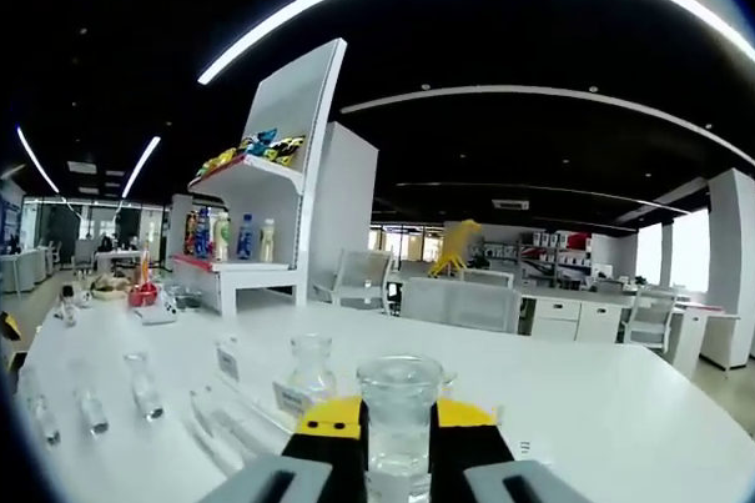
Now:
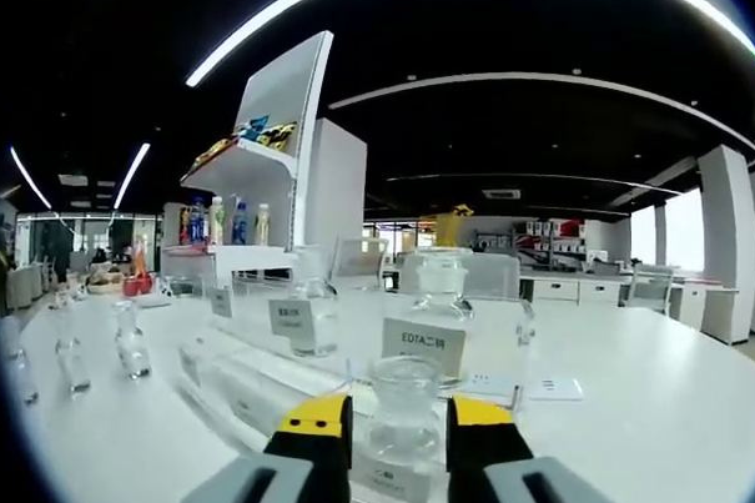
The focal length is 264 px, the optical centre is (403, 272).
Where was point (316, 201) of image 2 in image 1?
[324, 206]
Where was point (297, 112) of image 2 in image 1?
[306, 126]
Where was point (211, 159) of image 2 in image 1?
[218, 170]
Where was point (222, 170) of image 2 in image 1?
[229, 183]
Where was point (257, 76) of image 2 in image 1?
[268, 81]
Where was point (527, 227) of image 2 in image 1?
[534, 238]
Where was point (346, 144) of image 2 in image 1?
[356, 150]
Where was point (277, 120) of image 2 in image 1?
[286, 133]
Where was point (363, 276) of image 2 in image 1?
[367, 287]
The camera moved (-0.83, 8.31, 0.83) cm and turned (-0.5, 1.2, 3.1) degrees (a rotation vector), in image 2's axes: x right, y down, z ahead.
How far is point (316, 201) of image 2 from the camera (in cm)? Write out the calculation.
In image 1: (324, 206)
Lens distortion: small
With the camera's turn undone = (324, 206) rotated by (0.5, -1.2, -3.1) degrees = (314, 208)
Disparity in y = 208 - 201 = 7 px, too small to triangulate
Depth ≈ 278.0 cm
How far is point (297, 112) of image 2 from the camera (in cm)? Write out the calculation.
In image 1: (306, 126)
Lens distortion: too large to triangulate
Depth ≈ 95.0 cm
